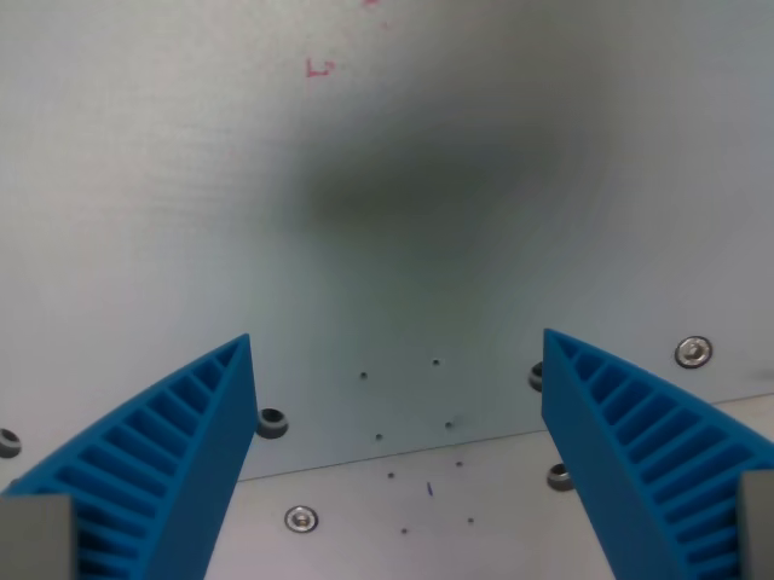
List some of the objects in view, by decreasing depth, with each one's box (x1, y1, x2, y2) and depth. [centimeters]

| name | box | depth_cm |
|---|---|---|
| silver metal screw | [284, 505, 318, 533] | 39.8 |
| silver metal screw | [547, 463, 574, 492] | 38.9 |
| black rubber grommet | [0, 429, 22, 458] | 38.5 |
| black rubber grommet | [256, 408, 289, 440] | 37.6 |
| black rubber grommet | [528, 361, 543, 393] | 36.6 |
| silver metal screw | [675, 336, 712, 369] | 36.3 |

